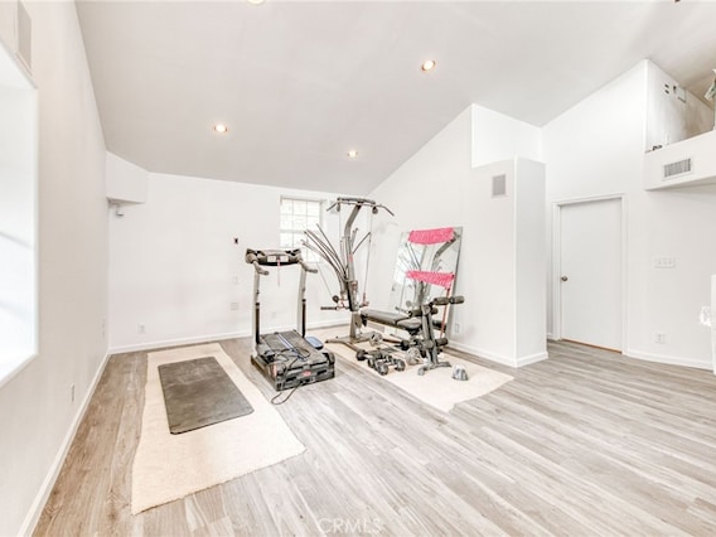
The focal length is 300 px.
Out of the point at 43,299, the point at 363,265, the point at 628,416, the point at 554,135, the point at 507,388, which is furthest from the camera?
the point at 363,265

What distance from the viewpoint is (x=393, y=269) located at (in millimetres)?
5504

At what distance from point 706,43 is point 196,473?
6.57 meters

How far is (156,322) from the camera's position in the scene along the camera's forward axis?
445 centimetres

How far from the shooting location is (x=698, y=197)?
11.7ft

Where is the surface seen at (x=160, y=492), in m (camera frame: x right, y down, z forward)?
(-1.09, 1.24, 1.68)

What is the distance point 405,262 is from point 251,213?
2.74 meters

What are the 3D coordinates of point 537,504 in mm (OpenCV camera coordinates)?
(958, 1261, 1622)

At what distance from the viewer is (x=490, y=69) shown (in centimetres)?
359

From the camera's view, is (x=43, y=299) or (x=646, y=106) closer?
(x=43, y=299)

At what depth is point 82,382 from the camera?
2.55 meters

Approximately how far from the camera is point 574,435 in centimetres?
224

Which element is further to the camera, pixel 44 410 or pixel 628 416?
pixel 628 416

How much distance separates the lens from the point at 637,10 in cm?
314

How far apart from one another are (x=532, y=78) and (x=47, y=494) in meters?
5.75

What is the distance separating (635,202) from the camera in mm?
3946

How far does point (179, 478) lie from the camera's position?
1.80 m

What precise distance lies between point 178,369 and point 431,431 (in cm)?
293

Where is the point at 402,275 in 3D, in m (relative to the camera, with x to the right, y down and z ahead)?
(0.76, 0.11, 5.14)

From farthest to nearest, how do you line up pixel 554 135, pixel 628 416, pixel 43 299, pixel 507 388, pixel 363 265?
pixel 363 265
pixel 554 135
pixel 507 388
pixel 628 416
pixel 43 299

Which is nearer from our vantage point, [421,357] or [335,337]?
[421,357]

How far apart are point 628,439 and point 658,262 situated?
9.06 ft

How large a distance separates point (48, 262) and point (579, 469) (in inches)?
133
